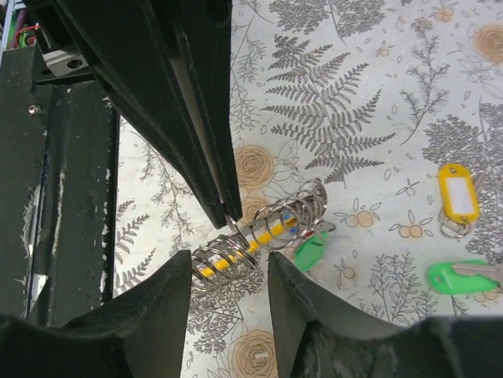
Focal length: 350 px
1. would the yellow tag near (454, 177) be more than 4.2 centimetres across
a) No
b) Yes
a) No
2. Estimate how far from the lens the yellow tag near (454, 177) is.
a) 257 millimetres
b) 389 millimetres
a) 257 millimetres
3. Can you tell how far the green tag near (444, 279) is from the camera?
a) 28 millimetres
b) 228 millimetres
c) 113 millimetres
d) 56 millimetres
b) 228 millimetres
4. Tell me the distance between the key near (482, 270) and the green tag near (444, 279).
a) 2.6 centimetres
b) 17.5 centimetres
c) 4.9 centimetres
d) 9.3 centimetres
a) 2.6 centimetres
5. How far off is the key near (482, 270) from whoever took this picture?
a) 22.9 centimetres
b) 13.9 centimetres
a) 22.9 centimetres
